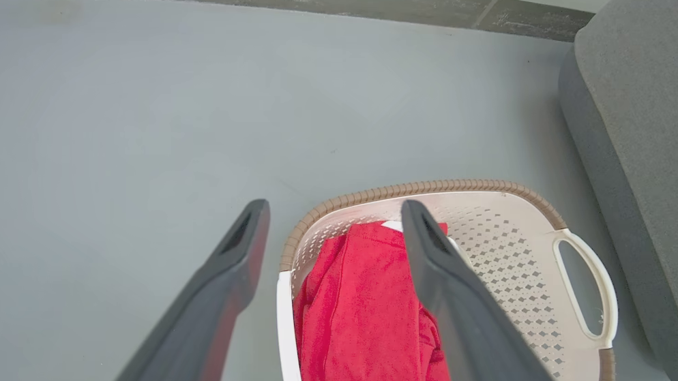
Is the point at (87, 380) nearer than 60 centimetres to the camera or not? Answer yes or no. Yes.
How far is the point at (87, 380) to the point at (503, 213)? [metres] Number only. 0.448
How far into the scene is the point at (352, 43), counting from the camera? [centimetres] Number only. 53.1
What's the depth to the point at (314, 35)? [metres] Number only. 0.518
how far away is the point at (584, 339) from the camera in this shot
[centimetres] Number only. 30.5
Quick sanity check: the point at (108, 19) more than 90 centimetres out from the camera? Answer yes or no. No.
